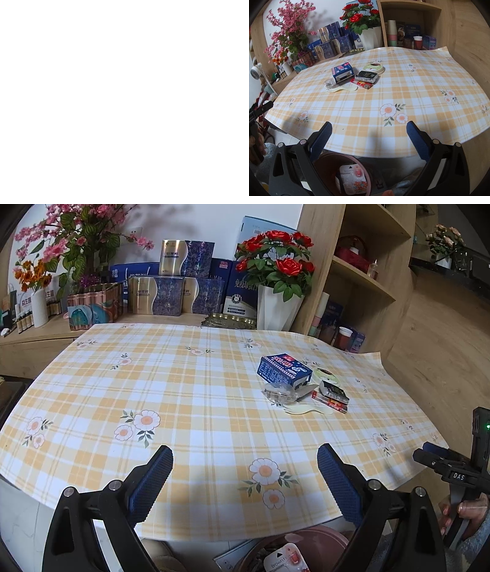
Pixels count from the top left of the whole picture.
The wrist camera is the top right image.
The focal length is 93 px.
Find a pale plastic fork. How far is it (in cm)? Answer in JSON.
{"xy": [350, 88], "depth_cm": 30.3}
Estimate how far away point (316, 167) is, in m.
0.263
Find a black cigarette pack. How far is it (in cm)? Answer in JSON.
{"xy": [366, 76], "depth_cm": 29.7}
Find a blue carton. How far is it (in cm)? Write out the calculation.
Location: (342, 71)
Edges: (332, 76), (352, 68)
Size in the image = sqrt((352 - 332)^2 + (76 - 68)^2) = 22 px
Actual size: about 7.9 cm
Distance = focal length * actual size / size in the image = 93 * 7.9 / 22 = 33.4 cm
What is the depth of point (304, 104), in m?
0.294
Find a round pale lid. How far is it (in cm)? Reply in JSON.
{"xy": [373, 67], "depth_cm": 34.7}
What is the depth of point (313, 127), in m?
0.211
